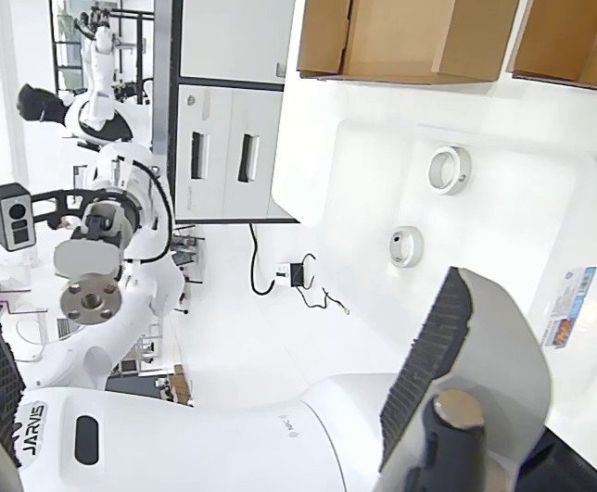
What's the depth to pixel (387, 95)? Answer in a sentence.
Looking through the camera, pixel (387, 95) is about 60.6 centimeters away.
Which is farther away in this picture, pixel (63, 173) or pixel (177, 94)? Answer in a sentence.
Of the two, pixel (63, 173) and pixel (177, 94), the farther is pixel (63, 173).
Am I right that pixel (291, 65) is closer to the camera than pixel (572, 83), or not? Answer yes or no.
no
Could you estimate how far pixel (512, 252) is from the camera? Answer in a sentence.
Pixel (512, 252) lies at roughly 43.3 centimeters from the camera.
